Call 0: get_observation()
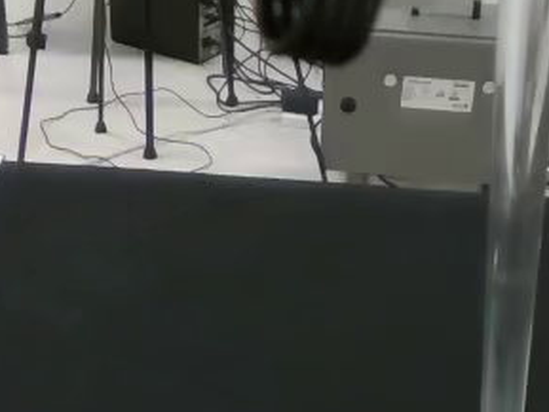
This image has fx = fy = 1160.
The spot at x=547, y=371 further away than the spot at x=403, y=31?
No.
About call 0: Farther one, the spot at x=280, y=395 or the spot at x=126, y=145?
The spot at x=126, y=145.
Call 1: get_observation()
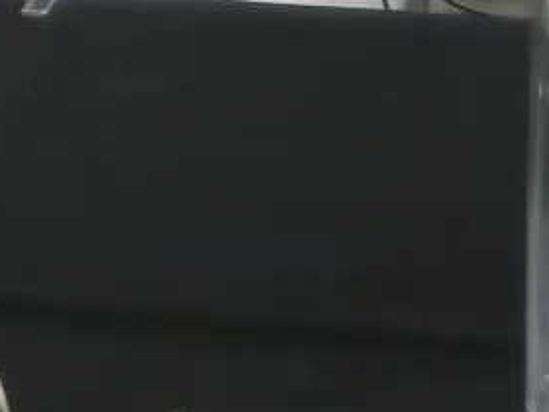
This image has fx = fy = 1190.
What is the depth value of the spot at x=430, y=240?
0.63m.
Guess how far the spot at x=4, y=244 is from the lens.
0.62m.
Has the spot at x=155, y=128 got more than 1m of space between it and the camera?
No.
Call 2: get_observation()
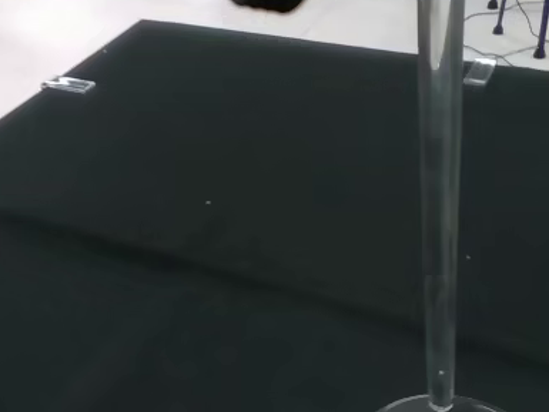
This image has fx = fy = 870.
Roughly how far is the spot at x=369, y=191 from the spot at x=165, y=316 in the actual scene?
0.18m.
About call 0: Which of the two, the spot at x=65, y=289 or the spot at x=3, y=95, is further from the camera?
The spot at x=3, y=95.
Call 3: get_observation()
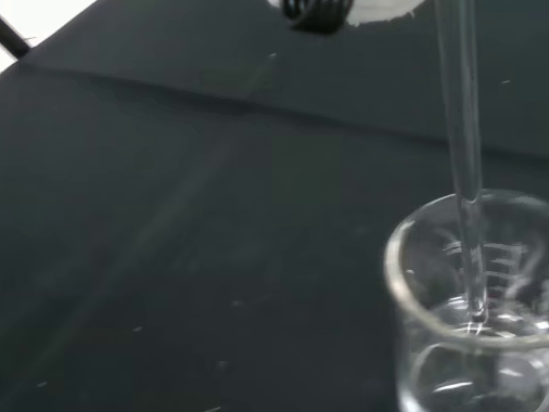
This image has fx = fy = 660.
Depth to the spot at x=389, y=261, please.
0.23m.
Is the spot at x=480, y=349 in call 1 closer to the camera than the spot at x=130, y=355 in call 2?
No.
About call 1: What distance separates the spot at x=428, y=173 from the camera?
0.68m.
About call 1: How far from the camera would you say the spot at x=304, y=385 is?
0.54m.
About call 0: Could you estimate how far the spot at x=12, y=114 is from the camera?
2.77m.
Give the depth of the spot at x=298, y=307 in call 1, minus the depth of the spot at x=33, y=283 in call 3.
0.20m.
